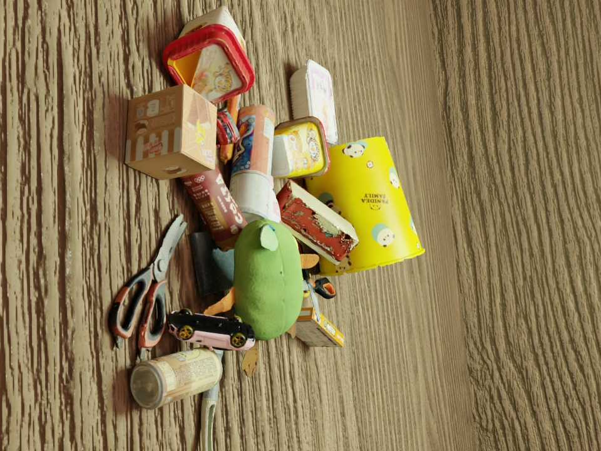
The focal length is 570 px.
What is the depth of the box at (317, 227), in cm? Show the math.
Opposite edges: (277, 195), (351, 250)
Real span across the line of sight ≈ 17.4 cm
Span in pixels = √((351 - 277)² + (250 - 195)²) = 92 px
Distance from the camera = focal length × real span / span in pixels = 570 × 17.4 / 92 = 107.8 cm
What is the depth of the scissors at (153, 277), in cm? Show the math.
Opposite edges: (173, 219), (142, 359)
Real span across the line of sight ≈ 19.3 cm
Span in pixels = √((173 - 142)² + (359 - 219)²) = 143 px
Distance from the camera = focal length × real span / span in pixels = 570 × 19.3 / 143 = 76.9 cm
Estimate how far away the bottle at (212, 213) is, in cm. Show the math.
Opposite edges: (194, 174), (233, 247)
Real span across the line of sight ≈ 12.4 cm
Span in pixels = √((233 - 194)² + (247 - 174)²) = 83 px
Distance from the camera = focal length × real span / span in pixels = 570 × 12.4 / 83 = 85.2 cm
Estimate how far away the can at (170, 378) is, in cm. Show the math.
Opposite edges: (131, 392), (221, 362)
Real span across the line of sight ≈ 12.2 cm
Span in pixels = √((221 - 131)² + (392 - 362)²) = 95 px
Distance from the camera = focal length × real span / span in pixels = 570 × 12.2 / 95 = 73.2 cm
